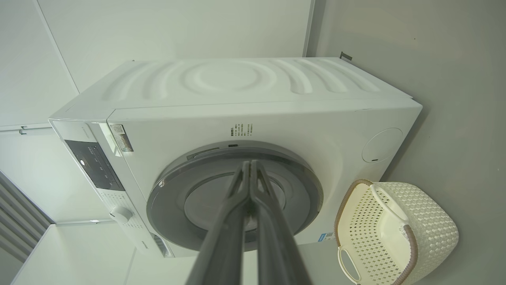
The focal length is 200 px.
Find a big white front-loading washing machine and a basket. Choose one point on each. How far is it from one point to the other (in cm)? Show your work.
Big white front-loading washing machine: pixel (160, 130), depth: about 38.1 cm
Basket: pixel (387, 250), depth: about 55.8 cm
Gap across the image: about 66.9 cm
Depth gap = 55.8 - 38.1 = 17.7 cm
Distance = sqrt(gap across the image^2 + depth gap^2) = sqrt(66.9^2 + 17.7^2) = 69.2 cm
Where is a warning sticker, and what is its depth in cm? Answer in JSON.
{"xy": [325, 236], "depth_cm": 71.6}
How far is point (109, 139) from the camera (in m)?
0.376
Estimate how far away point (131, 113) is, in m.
0.370
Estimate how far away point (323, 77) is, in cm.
48.7
